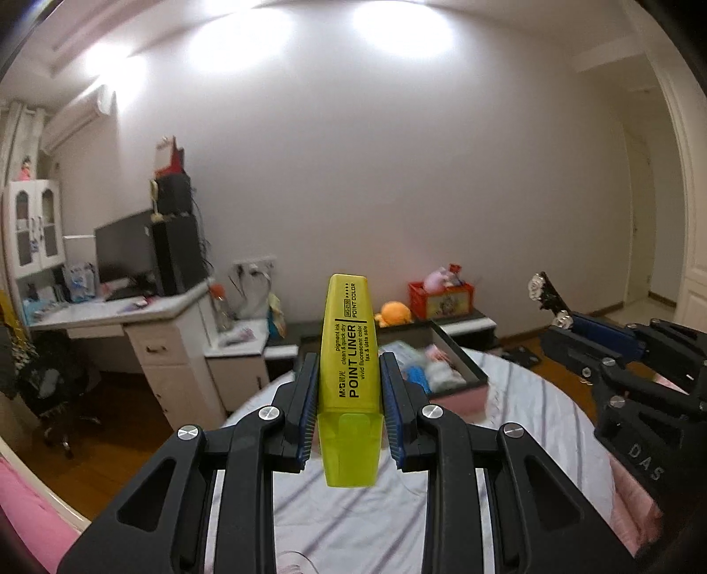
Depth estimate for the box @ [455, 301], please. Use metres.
approximately 1.384 metres
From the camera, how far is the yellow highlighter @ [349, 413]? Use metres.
approximately 0.095 metres
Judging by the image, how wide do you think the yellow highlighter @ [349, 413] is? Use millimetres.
approximately 24 millimetres
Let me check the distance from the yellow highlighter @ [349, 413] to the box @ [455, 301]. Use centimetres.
approximately 141.4 centimetres
